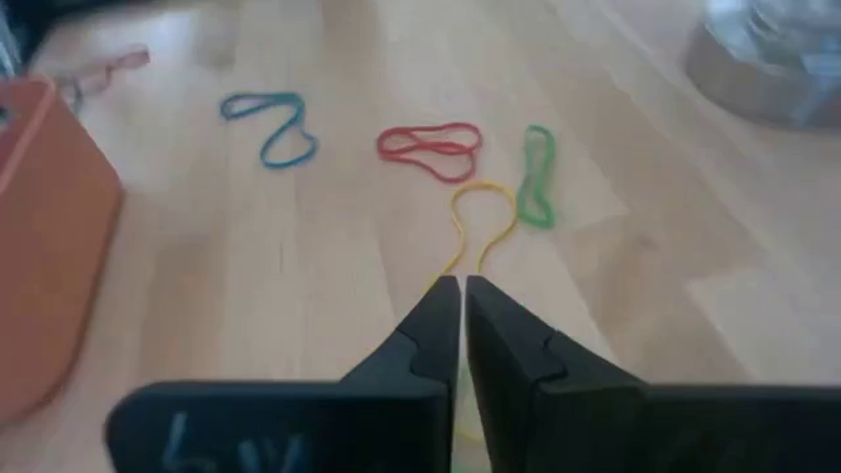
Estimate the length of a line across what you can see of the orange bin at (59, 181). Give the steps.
Real size ≈ 16.5 cm
Edge pixels: (61, 97), (61, 384)
Size in pixels = 384 − 97 = 287 px
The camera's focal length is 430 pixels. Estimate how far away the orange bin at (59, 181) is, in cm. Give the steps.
Depth = focal length × real size ÷ size in pixels = 430 × 16.5 ÷ 287 = 24.7 cm
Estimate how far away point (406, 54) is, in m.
0.367
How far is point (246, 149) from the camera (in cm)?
31.9
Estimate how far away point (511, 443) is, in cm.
7.5
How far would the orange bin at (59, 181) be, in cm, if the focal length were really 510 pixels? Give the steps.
Depth = focal length × real size ÷ size in pixels = 510 × 16.5 ÷ 287 = 29.3 cm
